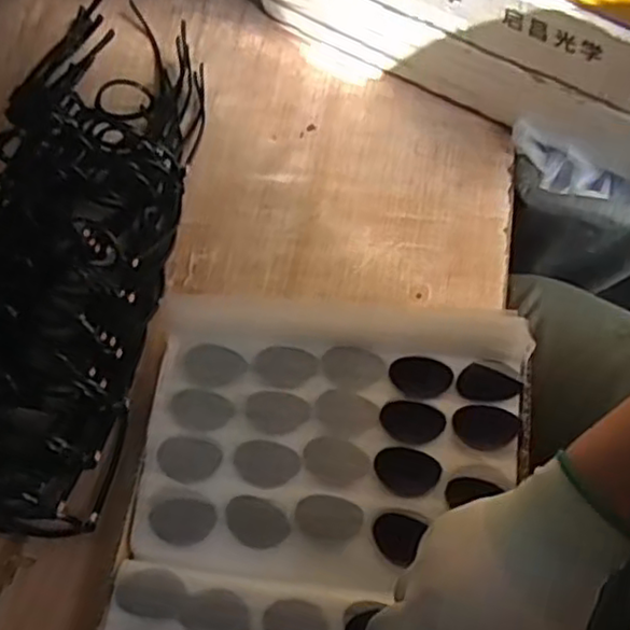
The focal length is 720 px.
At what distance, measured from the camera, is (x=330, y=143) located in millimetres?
745

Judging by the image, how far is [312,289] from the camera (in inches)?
25.88

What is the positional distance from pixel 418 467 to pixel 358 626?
0.395ft

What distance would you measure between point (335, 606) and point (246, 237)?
1.172 ft

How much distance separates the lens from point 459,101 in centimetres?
73.9

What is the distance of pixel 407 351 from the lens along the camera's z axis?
565mm

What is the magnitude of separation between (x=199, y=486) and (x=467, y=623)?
248 millimetres

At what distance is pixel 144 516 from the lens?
528 millimetres

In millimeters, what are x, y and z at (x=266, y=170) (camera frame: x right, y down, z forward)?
(-46, -138, 738)

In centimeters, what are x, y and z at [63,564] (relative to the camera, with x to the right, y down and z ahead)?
(-19.1, 19.1, 54.4)

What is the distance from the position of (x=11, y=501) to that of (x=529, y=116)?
56.1cm

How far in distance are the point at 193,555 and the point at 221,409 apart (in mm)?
112

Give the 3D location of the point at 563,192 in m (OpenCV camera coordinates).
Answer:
(0.238, -0.115, 0.691)

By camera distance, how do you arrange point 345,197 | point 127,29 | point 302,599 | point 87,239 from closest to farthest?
point 302,599 → point 87,239 → point 345,197 → point 127,29

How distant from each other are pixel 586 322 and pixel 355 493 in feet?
0.788

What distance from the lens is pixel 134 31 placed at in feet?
2.790

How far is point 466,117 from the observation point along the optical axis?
0.745 meters

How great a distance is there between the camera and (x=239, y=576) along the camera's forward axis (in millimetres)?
501

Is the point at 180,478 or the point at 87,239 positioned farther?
the point at 87,239

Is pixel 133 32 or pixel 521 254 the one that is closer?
pixel 521 254

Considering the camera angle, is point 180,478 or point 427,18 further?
point 427,18

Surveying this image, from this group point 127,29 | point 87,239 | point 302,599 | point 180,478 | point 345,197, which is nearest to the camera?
point 302,599

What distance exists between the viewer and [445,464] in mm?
514
